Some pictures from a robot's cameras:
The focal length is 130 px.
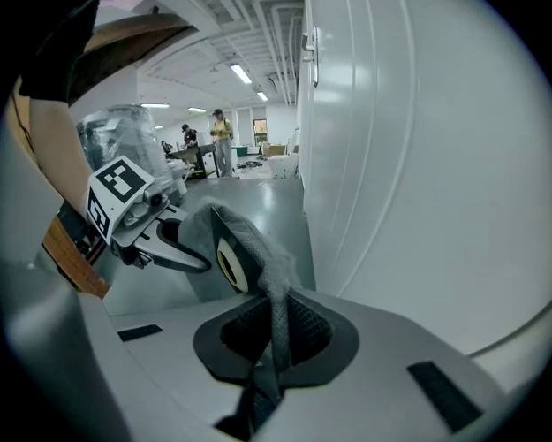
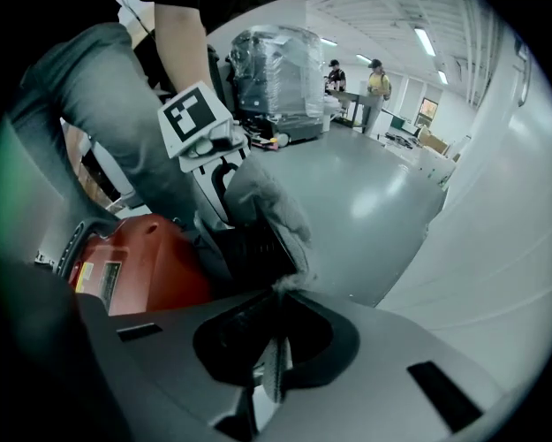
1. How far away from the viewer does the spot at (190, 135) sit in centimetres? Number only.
12.5
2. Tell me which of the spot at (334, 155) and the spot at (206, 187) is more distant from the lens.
spot at (334, 155)
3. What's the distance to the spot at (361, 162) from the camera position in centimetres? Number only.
103.6
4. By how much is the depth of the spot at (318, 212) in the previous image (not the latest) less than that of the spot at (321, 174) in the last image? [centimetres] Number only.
30.9
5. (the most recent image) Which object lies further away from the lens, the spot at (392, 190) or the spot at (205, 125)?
spot at (392, 190)
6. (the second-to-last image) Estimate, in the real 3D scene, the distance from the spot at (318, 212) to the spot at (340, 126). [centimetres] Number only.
37.3
